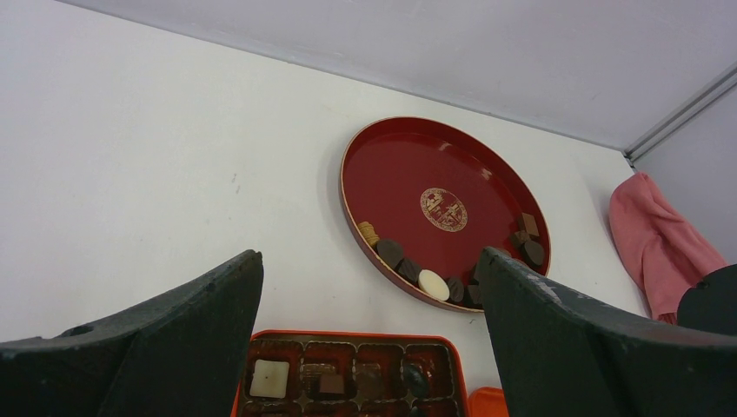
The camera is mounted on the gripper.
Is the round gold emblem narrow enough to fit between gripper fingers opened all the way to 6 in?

Yes

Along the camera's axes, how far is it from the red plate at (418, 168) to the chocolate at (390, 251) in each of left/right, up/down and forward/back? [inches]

1.7 in left, 4.0 in down and 4.8 in back

